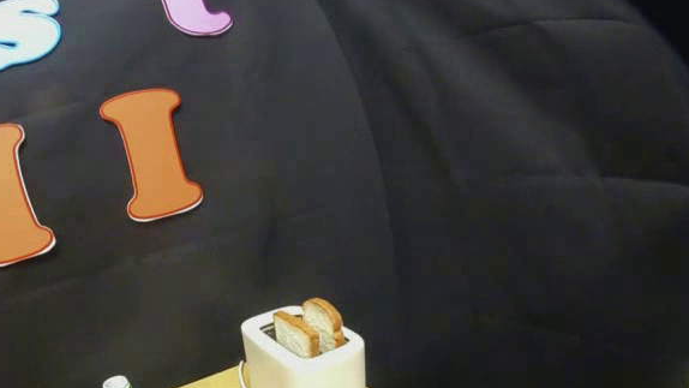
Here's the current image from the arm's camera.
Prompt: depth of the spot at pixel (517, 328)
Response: 78.1 cm.

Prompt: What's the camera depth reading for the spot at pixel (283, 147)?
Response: 90.2 cm.

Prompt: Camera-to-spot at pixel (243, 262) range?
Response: 81.3 cm.

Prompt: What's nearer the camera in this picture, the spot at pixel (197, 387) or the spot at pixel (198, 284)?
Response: The spot at pixel (197, 387).

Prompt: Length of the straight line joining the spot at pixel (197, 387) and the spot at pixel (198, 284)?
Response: 25.1 cm.

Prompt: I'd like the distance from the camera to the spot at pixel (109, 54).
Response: 67.8 cm.

